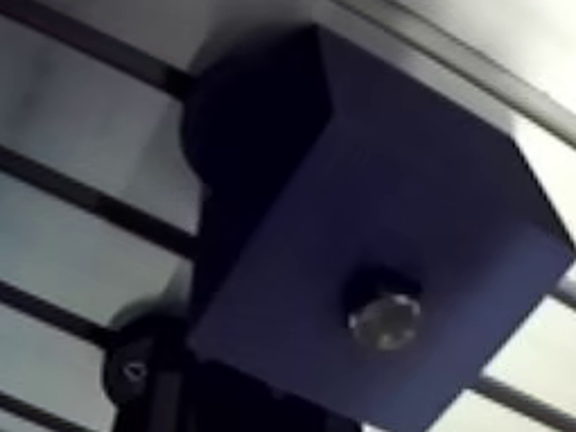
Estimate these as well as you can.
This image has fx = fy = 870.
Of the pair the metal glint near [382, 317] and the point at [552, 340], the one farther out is the point at [552, 340].
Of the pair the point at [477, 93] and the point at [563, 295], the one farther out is the point at [563, 295].
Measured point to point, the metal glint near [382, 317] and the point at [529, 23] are 10.6 cm apart.
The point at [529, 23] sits 25.3 cm from the camera.
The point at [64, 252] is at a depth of 29.0 cm.
